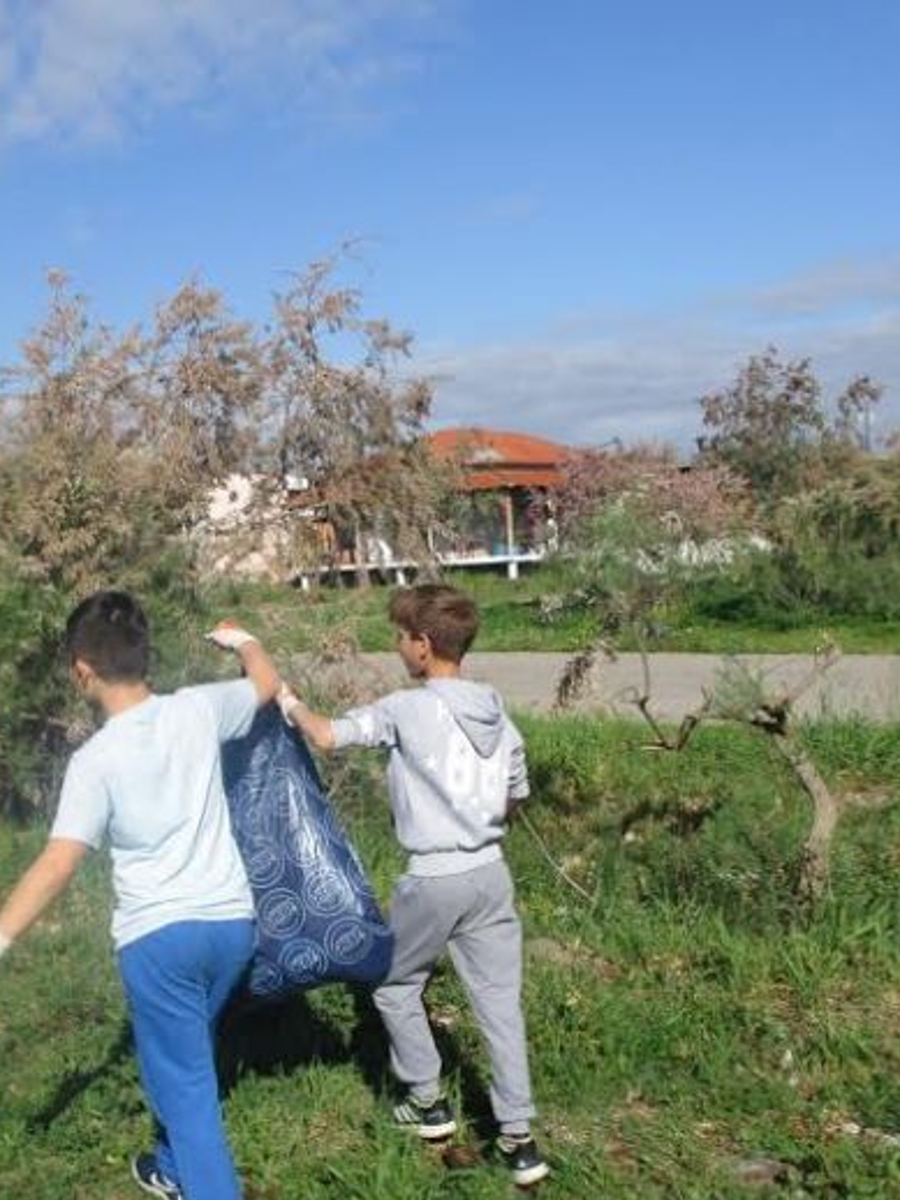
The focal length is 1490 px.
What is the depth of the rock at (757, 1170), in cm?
389.9
